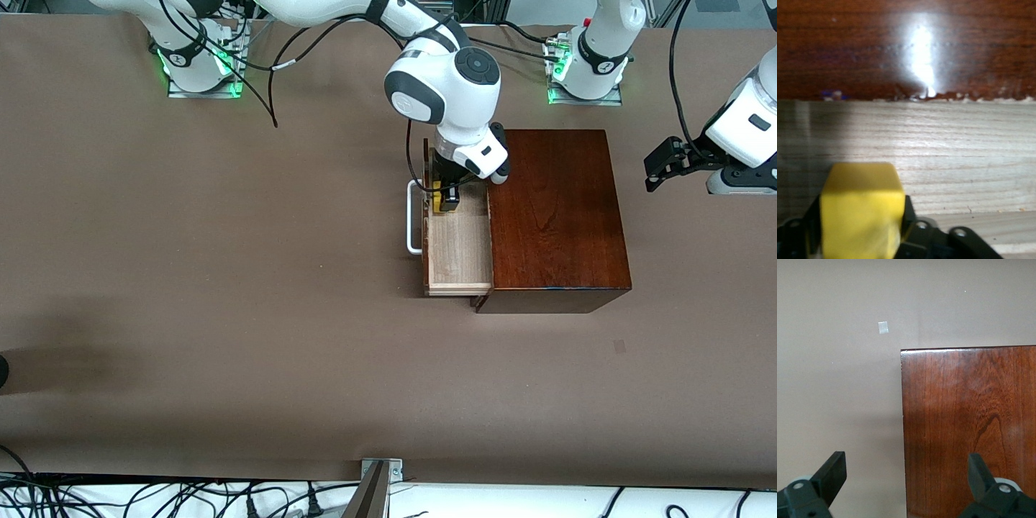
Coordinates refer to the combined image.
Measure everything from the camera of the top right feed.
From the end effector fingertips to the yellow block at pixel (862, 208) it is 4.1 cm.
